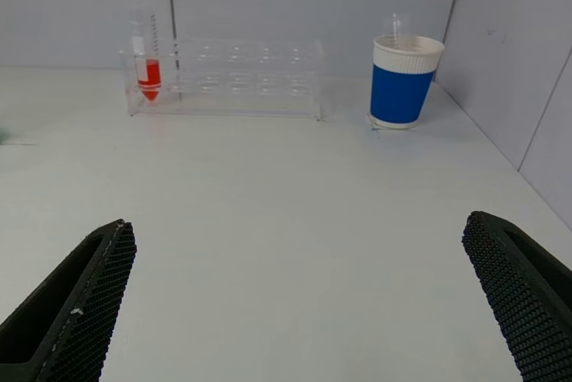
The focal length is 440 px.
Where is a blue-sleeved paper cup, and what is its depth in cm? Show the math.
Pixel: (404, 68)
Edge pixels: (403, 128), (409, 46)
Size in the image = √((409 − 403)² + (128 − 46)²) = 82 px
True size ≈ 9.1 cm
Depth = focal length × true size ÷ size in the image = 440 × 9.1 ÷ 82 = 48.8 cm
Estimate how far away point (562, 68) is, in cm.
38.9
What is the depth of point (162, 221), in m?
0.37
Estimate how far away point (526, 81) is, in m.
0.44
